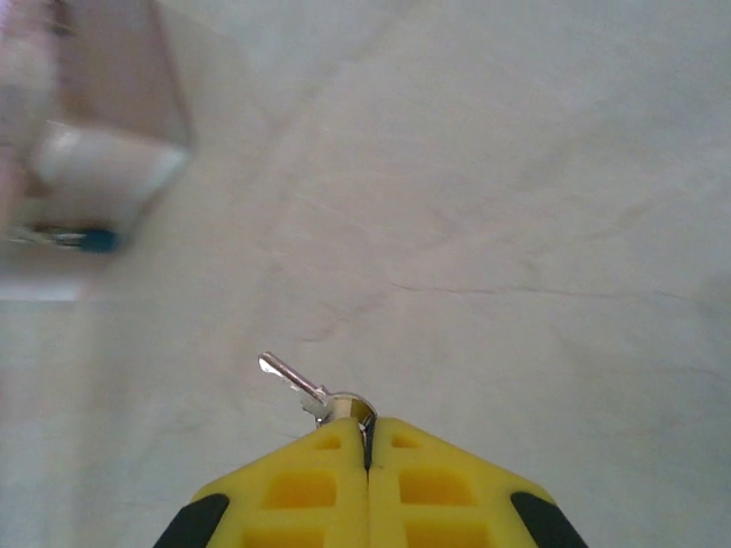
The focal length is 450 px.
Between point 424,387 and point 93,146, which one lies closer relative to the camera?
point 424,387

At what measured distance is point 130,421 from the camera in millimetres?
355

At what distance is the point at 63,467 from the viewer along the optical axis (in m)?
0.440

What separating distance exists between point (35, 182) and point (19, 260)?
0.100 metres

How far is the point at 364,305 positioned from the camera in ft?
0.692

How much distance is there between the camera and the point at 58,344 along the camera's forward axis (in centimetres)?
46.8

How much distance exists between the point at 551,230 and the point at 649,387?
0.059m

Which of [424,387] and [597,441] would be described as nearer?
[597,441]

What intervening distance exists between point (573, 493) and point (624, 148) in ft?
0.380

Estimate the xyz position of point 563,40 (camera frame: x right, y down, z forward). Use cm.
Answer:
(7.3, -8.5, 16.0)

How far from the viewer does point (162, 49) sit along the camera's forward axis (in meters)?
0.344

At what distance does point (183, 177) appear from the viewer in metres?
0.324

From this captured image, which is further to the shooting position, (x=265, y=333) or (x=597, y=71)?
(x=265, y=333)

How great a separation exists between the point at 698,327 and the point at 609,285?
26 millimetres

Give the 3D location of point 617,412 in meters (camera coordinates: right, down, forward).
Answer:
(0.082, 0.044, 0.143)

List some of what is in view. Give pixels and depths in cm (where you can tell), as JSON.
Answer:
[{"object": "key", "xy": [299, 386]}, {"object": "padlock", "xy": [97, 240], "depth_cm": 34.8}]

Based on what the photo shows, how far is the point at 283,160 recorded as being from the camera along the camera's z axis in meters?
0.255

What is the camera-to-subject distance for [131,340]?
0.361 meters
